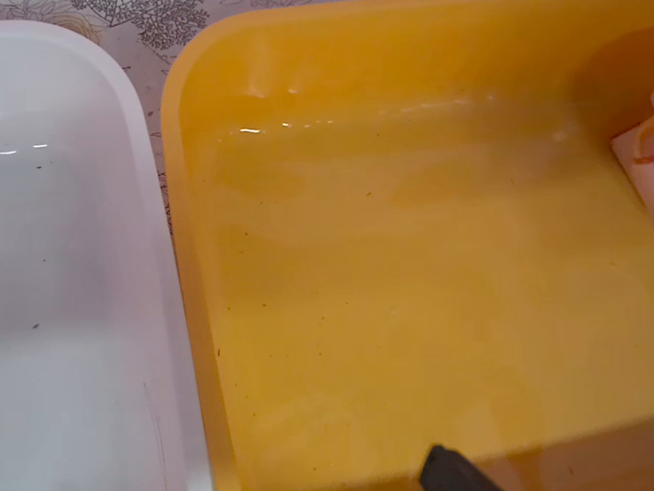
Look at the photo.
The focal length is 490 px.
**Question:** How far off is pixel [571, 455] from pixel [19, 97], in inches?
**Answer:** roughly 11.9 in

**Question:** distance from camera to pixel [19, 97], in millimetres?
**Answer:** It's roughly 192 mm from the lens.

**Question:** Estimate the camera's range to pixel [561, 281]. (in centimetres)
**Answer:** Roughly 30.1 cm from the viewpoint.

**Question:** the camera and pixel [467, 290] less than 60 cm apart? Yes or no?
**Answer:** yes

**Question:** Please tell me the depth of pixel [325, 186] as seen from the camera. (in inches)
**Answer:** Depth: 10.6 in.

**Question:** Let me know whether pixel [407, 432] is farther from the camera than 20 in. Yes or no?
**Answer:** no

